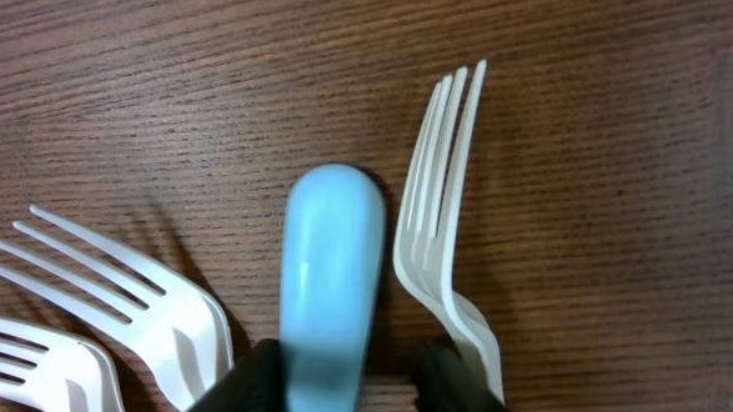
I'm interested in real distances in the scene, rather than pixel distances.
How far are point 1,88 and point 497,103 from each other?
126 mm

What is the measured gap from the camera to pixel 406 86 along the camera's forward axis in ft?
0.31

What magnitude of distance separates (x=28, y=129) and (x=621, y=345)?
6.21 inches

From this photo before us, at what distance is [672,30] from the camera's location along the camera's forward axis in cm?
8.7

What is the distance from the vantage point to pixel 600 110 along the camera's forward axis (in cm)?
9.0

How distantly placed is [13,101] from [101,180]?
32 millimetres

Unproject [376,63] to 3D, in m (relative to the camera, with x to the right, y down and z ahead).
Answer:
(0.002, -0.033, 0.093)

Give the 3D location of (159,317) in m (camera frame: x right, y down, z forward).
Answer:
(-0.053, 0.029, 0.101)

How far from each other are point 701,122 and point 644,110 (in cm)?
1.2

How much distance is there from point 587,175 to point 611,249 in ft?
0.06

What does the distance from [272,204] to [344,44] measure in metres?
0.04

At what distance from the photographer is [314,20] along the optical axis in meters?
0.09

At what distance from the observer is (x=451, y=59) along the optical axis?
0.300 ft

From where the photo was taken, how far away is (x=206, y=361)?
9.9 cm

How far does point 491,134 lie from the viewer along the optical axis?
9.2cm

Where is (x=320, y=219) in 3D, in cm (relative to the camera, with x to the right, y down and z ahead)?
(-1.0, 0.3, 8.5)

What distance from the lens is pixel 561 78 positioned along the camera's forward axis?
0.294ft

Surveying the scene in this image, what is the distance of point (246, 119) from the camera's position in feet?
0.32
